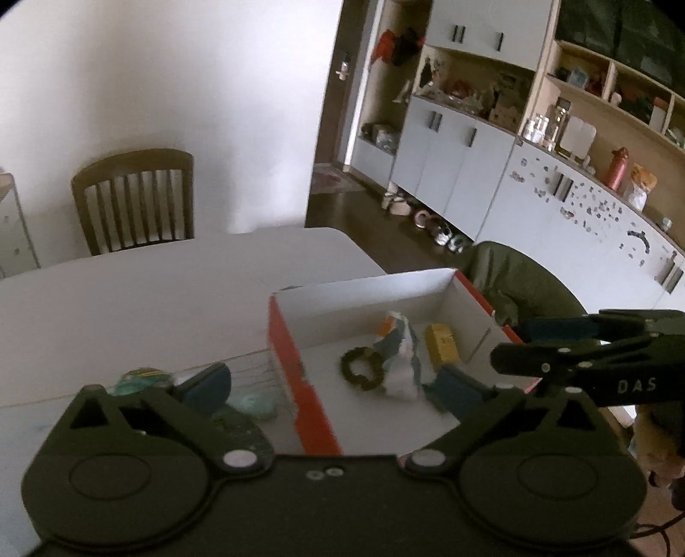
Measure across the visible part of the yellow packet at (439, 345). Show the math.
Real size ≈ 4.2 cm
Edge pixels: (427, 349), (455, 341)
Size in pixels = √((455 - 427)² + (349 - 341)²) = 29 px
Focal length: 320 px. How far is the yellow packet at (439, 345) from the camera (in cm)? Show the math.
Depth = focal length · real size / size in pixels = 320 · 4.2 / 29 = 46.3 cm
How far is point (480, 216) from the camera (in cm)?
194.6
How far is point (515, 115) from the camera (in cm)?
162.0
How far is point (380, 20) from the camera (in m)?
2.084
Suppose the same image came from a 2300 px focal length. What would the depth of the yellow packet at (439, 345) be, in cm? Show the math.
Depth = focal length · real size / size in pixels = 2300 · 4.2 / 29 = 333.1 cm
